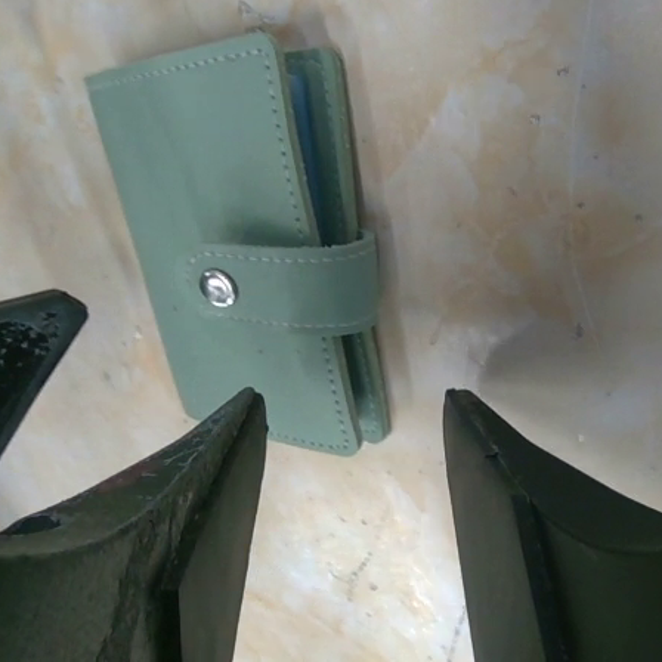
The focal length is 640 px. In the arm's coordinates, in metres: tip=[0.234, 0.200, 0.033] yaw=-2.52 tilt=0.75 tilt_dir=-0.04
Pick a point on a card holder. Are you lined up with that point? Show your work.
Card holder: at (219, 114)
Going straight down, the gripper lands at: (410, 360)
Error right in the image ~ -0.039 m
Error up in the image ~ 0.061 m
Image right, in the arm's axes = (cos(yaw), sin(yaw)) = (cos(-2.52), sin(-2.52)) = (-0.813, -0.582)
Image up, in the arm's axes = (-sin(yaw), cos(yaw)) = (0.582, -0.813)
Move = error right * image right + error up * image up = -0.039 * (-0.813, -0.582) + 0.061 * (0.582, -0.813) = (0.067, -0.027) m
Goal = tip + move = (0.234, 0.200) + (0.067, -0.027) = (0.301, 0.173) m
Length of the move = sqrt(0.067**2 + (-0.027)**2) = 0.072 m
Lined up (within 0.02 m)? 0.072 >= 0.02, so no
